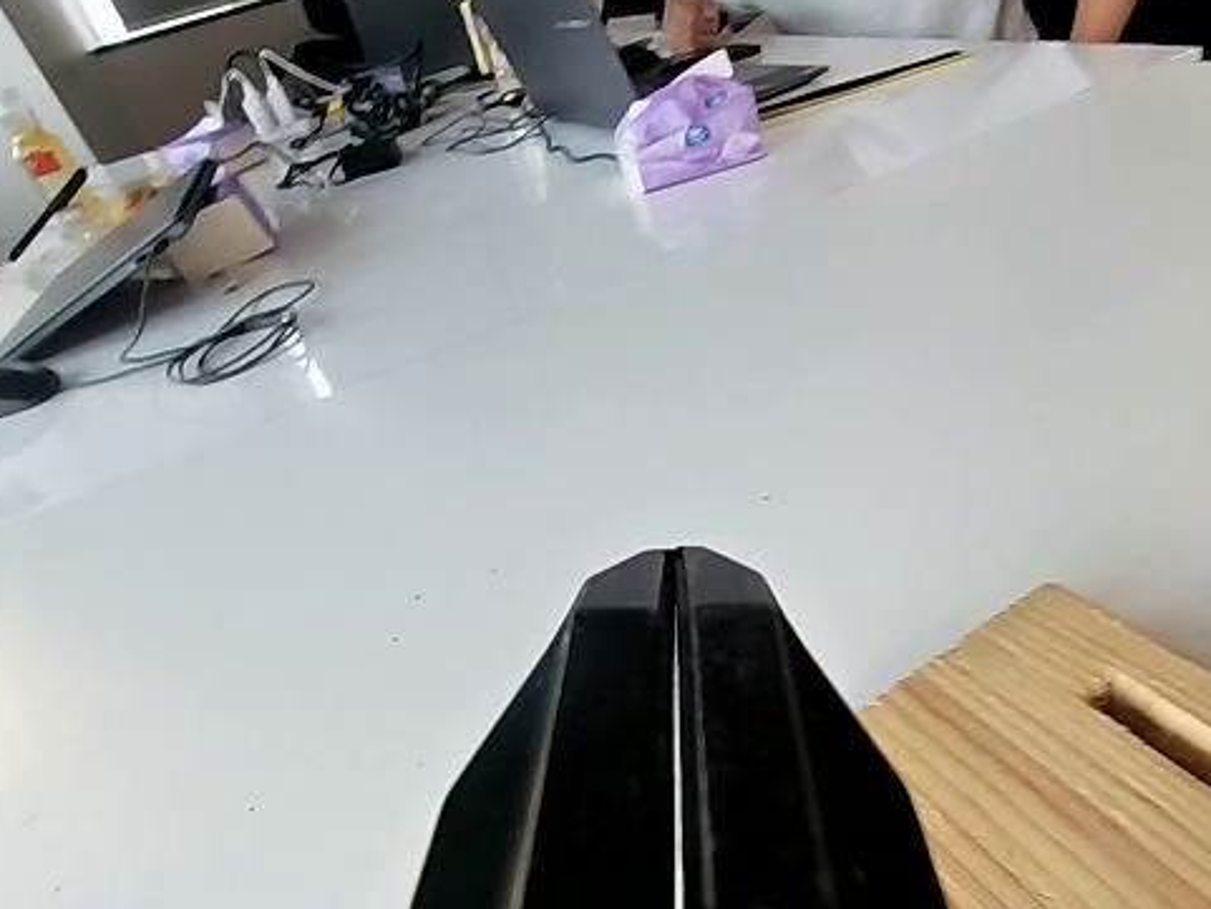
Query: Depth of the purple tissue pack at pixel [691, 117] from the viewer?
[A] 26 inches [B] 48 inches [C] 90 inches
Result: A
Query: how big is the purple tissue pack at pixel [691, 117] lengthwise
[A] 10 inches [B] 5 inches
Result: B
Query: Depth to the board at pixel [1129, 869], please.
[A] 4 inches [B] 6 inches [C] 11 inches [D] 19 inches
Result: B
